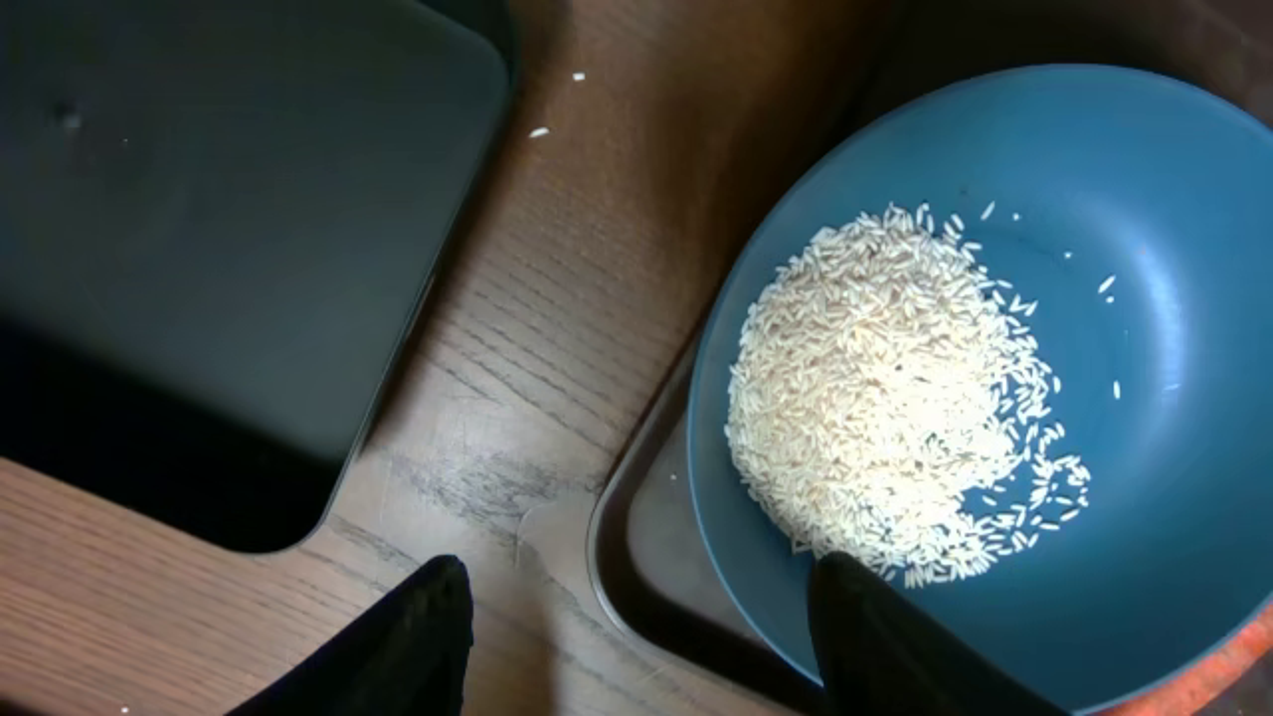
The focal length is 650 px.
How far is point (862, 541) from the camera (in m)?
0.239
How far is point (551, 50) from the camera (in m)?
0.209
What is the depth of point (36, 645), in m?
0.249
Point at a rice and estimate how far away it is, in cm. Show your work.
Location: (886, 370)
Edge pixels: (730, 447), (1038, 361)
Size in the image = √((1038 - 730)² + (447 - 361)²) = 320 px
Actual size ≈ 11.5 cm
Distance = focal length · actual size / size in the image = 650 · 11.5 / 320 = 23.4 cm
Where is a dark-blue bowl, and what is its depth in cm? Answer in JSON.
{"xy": [1102, 150], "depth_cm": 19.6}
